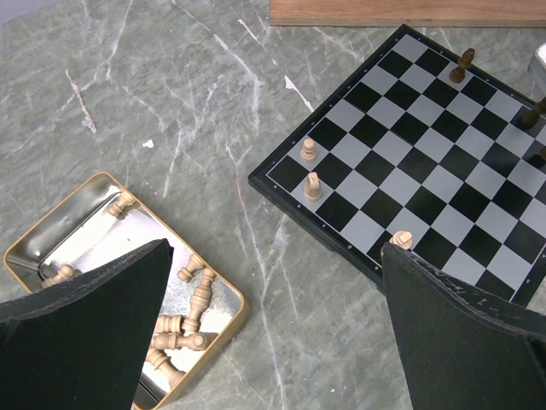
Which way, right or left, should the board at [430, 166] be pushed, as seen from the camera, to bring it to the middle of the picture?
Answer: Left.
Would you need to subtract from the board at [430, 166]'s x-coordinate to reach the centre's x?
Answer: Yes.
